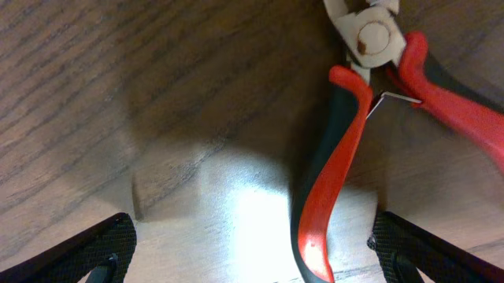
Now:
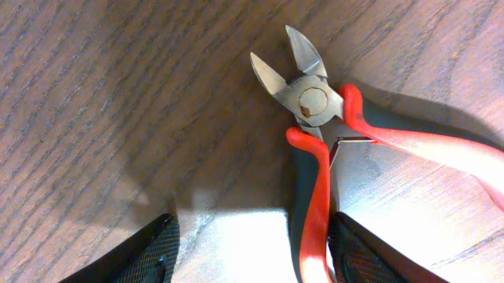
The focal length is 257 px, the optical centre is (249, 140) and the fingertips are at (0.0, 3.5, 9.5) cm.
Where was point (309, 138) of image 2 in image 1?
[356, 78]
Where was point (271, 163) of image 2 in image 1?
[302, 101]
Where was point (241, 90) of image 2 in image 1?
[296, 10]
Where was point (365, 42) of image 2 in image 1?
out of view
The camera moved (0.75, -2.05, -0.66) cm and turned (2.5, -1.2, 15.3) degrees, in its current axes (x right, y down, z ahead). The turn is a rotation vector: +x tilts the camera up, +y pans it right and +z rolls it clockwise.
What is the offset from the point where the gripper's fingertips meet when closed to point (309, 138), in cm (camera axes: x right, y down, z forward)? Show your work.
In image 1: (356, 78)
Lens distortion: small
Without the rotation = (356, 78) rotated by (-2.5, 1.2, -15.3) degrees = (342, 63)
Shift in y = 63 - 138 = -75 px
Pixels from centre = 63 - 140 = -77 px
Depth = (focal length * move down - pixels from centre * move ahead) / shift = (257 * (-2.05) - (-77) * (-0.66)) / (-75) = (-526.85 - 50.82) / (-75) = -577.67 / (-75) = 7.7 cm
Right of the camera = (x - centre x) * depth / focal length = (309 - 249) * 7.7 / 257 = 1.8 cm
Down from the camera = (y - centre y) * depth / focal length = (138 - 140) * 7.7 / 257 = -0.1 cm
From the fingertips = (right, down, depth) - fingertips = (1.8, -0.1, 7.7) - (0.0, 3.5, 9.5) = (1.8, -3.6, -1.8) cm
Between the fingers? no
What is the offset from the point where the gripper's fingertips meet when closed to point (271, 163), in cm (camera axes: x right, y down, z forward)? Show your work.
In image 1: (302, 101)
Lens distortion: small
Without the rotation = (302, 101) rotated by (-2.5, 1.2, -15.3) degrees = (297, 99)
Shift in y = 99 - 163 = -64 px
Pixels from centre = 99 - 140 = -41 px
Depth = (focal length * move down - pixels from centre * move ahead) / shift = (257 * (-2.05) - (-41) * (-0.66)) / (-64) = (-526.85 - 27.06) / (-64) = -553.91 / (-64) = 8.7 cm
Right of the camera = (x - centre x) * depth / focal length = (271 - 249) * 8.7 / 257 = 0.7 cm
Down from the camera = (y - centre y) * depth / focal length = (163 - 140) * 8.7 / 257 = 0.8 cm
From the fingertips = (right, down, depth) - fingertips = (0.7, 0.8, 8.7) - (0.0, 3.5, 9.5) = (0.7, -2.7, -0.8) cm
Between the fingers? no
